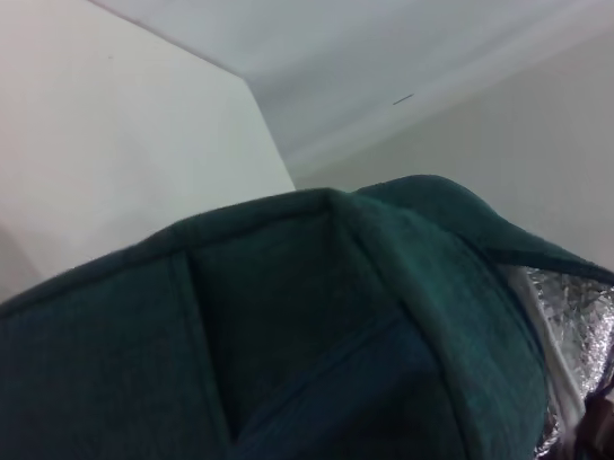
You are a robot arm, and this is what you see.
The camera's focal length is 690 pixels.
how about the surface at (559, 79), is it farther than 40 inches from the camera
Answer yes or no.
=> Yes
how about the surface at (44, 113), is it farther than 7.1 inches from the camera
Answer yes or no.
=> Yes
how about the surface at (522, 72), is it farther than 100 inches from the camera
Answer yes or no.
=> No
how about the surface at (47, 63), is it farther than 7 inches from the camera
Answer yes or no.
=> Yes
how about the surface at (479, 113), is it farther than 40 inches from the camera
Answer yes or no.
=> Yes
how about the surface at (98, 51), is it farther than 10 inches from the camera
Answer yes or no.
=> Yes
